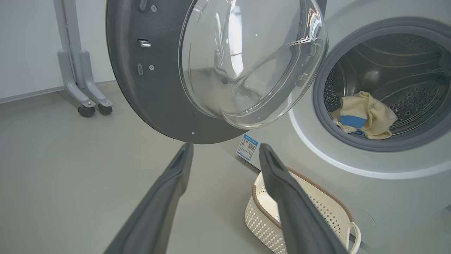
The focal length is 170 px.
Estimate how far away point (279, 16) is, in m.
0.278
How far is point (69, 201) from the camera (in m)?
0.464
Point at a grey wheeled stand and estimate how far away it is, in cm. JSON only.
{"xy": [86, 110], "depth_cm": 72.2}
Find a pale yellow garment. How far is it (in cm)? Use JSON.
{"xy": [360, 106], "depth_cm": 51.5}
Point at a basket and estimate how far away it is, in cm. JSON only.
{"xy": [262, 219], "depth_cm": 45.0}
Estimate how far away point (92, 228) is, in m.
0.432
